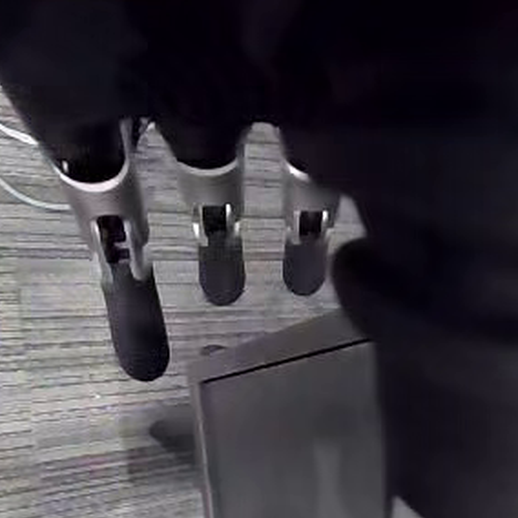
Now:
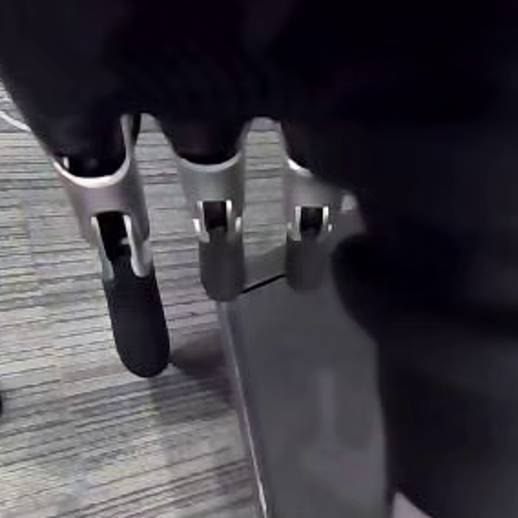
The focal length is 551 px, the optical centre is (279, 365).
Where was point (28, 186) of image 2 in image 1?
[24, 255]
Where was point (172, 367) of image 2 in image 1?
[151, 438]
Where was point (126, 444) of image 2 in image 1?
[95, 515]
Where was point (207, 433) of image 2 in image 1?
[181, 508]
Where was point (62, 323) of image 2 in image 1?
[43, 388]
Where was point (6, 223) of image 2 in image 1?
out of view
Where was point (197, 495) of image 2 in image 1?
out of view
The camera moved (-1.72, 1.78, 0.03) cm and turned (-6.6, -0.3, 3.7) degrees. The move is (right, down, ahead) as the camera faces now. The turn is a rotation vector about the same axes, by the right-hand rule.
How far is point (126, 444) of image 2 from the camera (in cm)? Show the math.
In image 1: (95, 515)
Lens distortion: small
Corrected for the turn = (95, 515) rotated by (6.6, 0.3, -3.7) degrees = (111, 460)
Parallax in y = 460 - 444 = 16 px
Pixels from centre = 460 - 365 = 95 px
Depth = (focal length × move down - pixels from centre × move ahead) / parallax = (551 × 1.78 - 95 × 0.03) / 16 = (980.78 - 2.85) / 16 = 977.93 / 16 = 61.1 cm
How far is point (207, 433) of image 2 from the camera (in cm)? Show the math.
In image 1: (181, 508)
Lens distortion: small
Corrected for the turn = (181, 508) rotated by (6.6, 0.3, -3.7) degrees = (193, 448)
Parallax in y = 448 - 433 = 15 px
Pixels from centre = 448 - 365 = 83 px
Depth = (focal length × move down - pixels from centre × move ahead) / parallax = (551 × 1.78 - 83 × 0.03) / 15 = (980.78 - 2.49) / 15 = 978.29 / 15 = 65.2 cm
